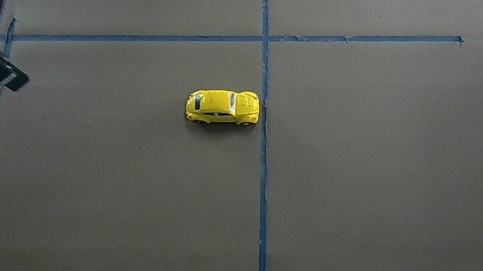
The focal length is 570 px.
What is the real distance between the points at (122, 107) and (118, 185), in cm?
11.8
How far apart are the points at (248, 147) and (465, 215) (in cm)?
32.2
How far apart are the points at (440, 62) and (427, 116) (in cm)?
9.6
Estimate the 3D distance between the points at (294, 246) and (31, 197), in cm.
37.8
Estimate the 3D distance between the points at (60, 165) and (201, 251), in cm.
24.2
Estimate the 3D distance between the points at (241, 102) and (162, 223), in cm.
20.4
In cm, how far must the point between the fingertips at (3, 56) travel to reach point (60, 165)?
23.5
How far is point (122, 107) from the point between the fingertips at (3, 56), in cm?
23.8
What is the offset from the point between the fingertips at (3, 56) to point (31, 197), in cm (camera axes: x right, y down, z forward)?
-4.2, 18.5, 16.9
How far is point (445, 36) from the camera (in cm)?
90.1
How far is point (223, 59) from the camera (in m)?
0.887
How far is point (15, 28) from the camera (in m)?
0.899
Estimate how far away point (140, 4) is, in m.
0.921
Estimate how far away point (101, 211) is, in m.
0.799
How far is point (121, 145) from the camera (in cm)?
83.6
